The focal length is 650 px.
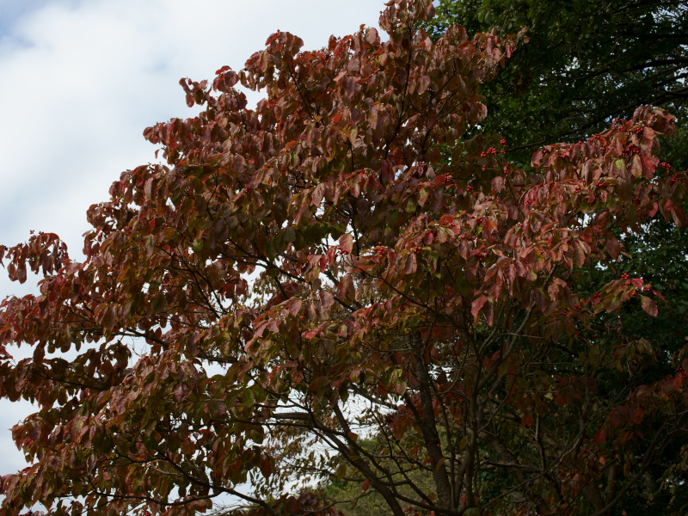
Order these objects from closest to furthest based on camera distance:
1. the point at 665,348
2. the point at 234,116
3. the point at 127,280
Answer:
the point at 127,280 → the point at 234,116 → the point at 665,348

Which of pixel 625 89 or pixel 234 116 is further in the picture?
pixel 625 89

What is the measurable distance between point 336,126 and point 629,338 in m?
3.76

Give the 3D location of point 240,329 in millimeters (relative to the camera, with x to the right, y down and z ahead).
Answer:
(-662, 459, 4187)

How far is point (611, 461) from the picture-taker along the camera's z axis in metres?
6.96

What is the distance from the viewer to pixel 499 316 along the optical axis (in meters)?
4.21

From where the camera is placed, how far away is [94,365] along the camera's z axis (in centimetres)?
537

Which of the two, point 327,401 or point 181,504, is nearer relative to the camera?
point 181,504

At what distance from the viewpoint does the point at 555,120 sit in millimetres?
8593

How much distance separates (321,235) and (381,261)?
2.30 feet

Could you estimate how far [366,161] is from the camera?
15.0ft

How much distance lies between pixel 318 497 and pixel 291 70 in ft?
12.3

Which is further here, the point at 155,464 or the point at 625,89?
the point at 625,89

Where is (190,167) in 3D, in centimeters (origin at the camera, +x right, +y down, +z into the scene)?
(-102, -61, 438)

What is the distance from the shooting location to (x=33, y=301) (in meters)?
5.12

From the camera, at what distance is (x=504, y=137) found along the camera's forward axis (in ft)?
28.7

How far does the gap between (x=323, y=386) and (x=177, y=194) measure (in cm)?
160

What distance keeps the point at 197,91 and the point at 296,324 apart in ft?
9.04

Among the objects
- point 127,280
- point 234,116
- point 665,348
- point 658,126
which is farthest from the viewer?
point 665,348

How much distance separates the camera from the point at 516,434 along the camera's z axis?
28.2ft

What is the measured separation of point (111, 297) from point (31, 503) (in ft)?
5.11

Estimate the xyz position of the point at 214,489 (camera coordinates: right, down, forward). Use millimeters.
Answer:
(-945, 1693, 4788)

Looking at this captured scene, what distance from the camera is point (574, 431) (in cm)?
808
